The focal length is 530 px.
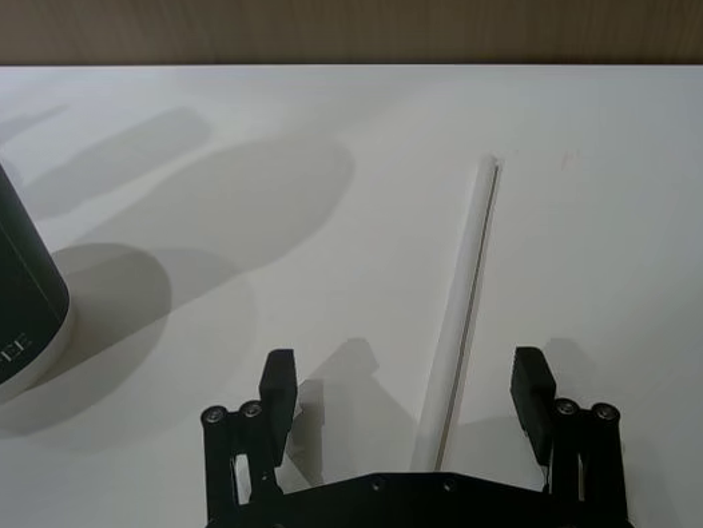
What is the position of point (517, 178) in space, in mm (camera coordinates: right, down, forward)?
(82, -42, 256)

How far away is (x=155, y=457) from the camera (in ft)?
0.578

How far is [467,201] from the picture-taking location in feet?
0.810

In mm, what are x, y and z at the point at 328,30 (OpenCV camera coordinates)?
(-15, -151, 337)

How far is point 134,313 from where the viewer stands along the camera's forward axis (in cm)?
22.0

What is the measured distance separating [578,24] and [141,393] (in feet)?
0.994

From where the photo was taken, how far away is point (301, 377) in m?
0.191

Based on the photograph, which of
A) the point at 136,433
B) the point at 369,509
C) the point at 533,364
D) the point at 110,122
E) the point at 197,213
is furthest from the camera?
the point at 110,122

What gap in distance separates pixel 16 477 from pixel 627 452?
19.7cm

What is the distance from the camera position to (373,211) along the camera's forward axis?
9.75 inches

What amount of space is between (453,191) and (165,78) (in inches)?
8.87

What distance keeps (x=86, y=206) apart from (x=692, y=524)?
0.933 feet

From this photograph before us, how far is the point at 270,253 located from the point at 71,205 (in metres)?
0.117

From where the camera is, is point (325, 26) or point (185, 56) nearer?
point (325, 26)

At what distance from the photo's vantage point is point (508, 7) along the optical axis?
303mm

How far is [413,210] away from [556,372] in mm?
99

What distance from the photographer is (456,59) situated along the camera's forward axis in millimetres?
333

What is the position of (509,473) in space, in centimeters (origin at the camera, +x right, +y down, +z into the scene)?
(5.1, 6.7, 16.7)

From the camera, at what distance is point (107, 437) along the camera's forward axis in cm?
18.3

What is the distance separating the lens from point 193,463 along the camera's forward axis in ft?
0.569

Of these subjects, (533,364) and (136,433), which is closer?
(533,364)

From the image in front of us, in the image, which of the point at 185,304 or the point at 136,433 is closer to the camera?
the point at 136,433

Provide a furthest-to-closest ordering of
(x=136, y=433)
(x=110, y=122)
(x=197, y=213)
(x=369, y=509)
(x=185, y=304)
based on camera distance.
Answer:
(x=110, y=122) → (x=197, y=213) → (x=185, y=304) → (x=136, y=433) → (x=369, y=509)
